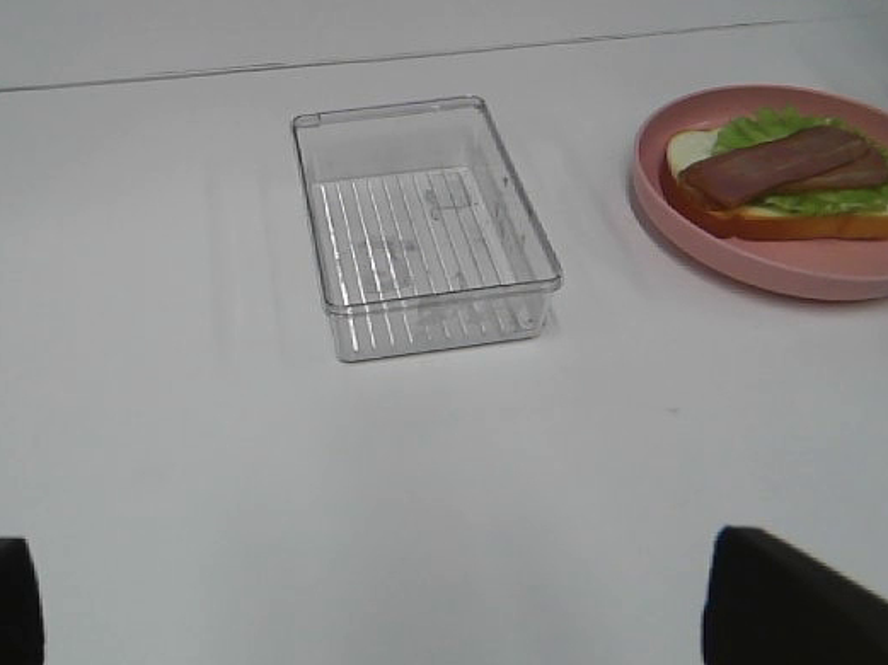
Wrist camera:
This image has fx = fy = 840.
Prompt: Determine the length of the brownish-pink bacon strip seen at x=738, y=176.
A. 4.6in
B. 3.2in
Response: A

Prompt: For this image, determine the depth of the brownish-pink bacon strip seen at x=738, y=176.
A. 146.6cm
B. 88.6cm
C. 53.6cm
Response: C

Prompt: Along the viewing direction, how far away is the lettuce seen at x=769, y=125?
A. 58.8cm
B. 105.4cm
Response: A

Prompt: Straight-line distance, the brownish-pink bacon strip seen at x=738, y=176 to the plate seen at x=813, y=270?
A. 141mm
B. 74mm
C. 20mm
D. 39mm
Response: B

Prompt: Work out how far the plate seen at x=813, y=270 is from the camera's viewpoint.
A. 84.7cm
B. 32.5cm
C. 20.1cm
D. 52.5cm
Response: D

